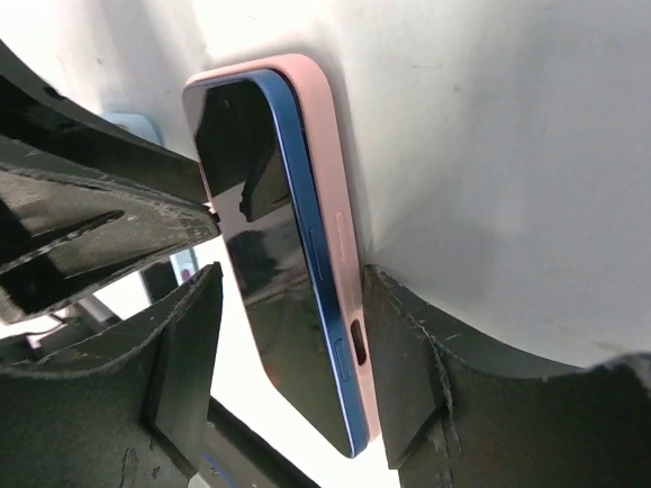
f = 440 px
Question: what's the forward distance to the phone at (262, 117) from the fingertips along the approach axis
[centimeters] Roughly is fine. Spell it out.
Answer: two centimetres

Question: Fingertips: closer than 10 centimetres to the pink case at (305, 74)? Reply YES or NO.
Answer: YES

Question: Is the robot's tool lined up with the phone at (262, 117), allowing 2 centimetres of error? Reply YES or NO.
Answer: NO

